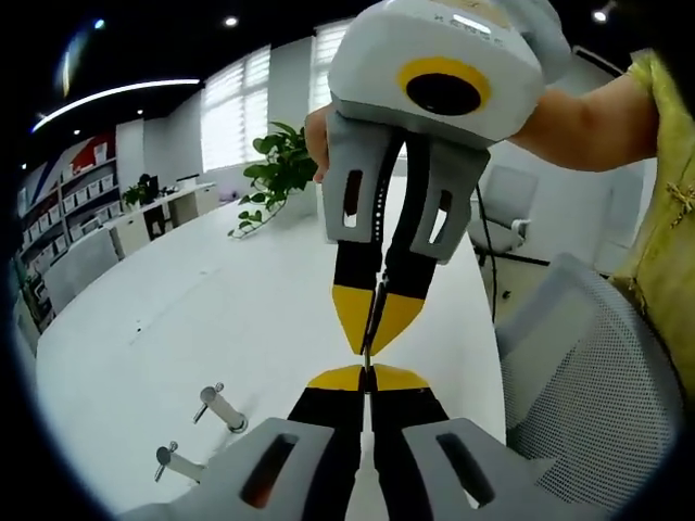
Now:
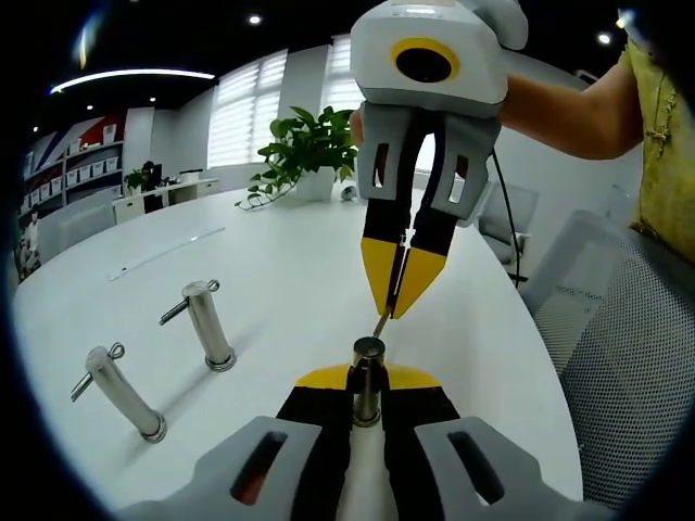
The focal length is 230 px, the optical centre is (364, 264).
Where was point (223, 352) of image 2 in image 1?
[237, 420]
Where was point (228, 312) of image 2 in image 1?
[235, 378]
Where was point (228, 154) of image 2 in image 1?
[223, 156]
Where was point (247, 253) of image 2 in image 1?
[242, 305]
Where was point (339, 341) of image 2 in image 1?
hidden
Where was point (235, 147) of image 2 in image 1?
[228, 148]
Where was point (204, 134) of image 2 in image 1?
[196, 138]
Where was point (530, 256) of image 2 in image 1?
[532, 241]
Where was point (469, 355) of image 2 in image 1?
hidden
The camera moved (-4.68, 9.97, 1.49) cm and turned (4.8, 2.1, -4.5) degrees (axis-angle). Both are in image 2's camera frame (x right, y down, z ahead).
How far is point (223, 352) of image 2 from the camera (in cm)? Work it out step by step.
In image 1: (237, 420)
Lens distortion: too large to triangulate
Depth ~ 13.3 cm
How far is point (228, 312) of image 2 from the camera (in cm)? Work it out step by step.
In image 1: (235, 378)
Lens distortion: too large to triangulate
Depth ~ 19.3 cm
